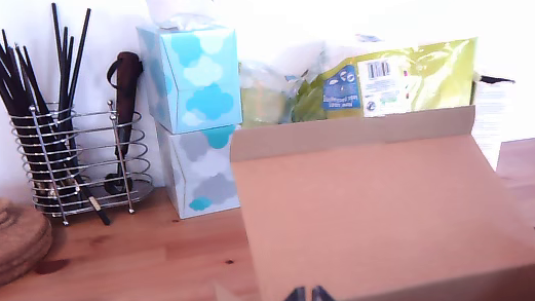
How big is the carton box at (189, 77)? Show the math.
Actual size ≈ 11.4 cm
Opposite edges: (186, 32), (194, 130)
Size in the image = √((194 − 186)² + (130 − 32)²) = 98 px
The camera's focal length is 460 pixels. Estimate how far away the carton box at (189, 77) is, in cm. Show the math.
Depth = focal length × actual size ÷ size in the image = 460 × 11.4 ÷ 98 = 53.5 cm
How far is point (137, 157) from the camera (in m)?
0.66
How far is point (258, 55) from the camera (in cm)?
68.7
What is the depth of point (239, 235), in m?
0.55
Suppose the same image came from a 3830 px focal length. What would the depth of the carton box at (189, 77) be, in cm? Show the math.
Depth = focal length × actual size ÷ size in the image = 3830 × 11.4 ÷ 98 = 445.5 cm
